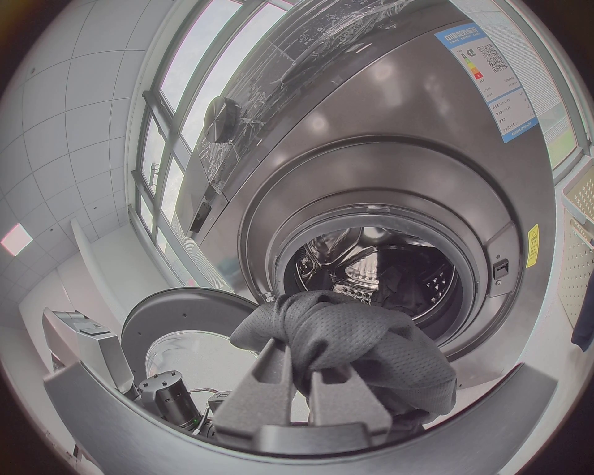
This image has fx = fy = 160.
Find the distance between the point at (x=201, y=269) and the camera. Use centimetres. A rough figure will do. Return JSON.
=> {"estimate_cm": 214}
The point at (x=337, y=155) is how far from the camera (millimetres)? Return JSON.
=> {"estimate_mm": 142}
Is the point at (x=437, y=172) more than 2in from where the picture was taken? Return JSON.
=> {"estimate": true}
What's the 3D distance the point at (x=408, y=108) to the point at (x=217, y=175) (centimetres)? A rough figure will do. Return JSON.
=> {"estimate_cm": 23}
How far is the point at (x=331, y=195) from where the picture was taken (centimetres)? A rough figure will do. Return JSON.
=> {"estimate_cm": 17}
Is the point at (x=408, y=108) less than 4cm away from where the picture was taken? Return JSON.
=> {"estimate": false}
